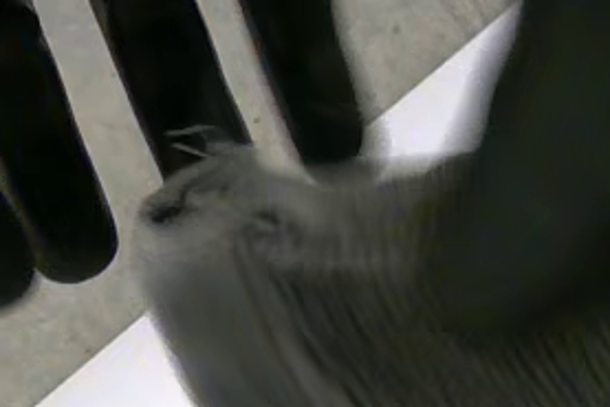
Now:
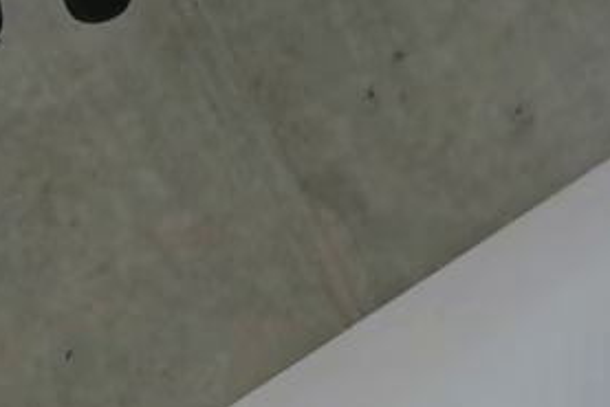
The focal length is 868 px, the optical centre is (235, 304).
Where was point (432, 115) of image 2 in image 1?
out of view
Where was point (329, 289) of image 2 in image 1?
out of view
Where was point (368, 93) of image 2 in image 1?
out of view
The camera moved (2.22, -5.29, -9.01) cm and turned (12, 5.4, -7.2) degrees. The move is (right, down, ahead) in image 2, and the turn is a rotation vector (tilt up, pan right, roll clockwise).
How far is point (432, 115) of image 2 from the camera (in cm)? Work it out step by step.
Match in image 1: out of view, so can't triangulate
Depth ~ 70.6 cm
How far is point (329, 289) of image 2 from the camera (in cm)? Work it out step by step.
Match in image 1: out of view, so can't triangulate
Depth ~ 69.1 cm
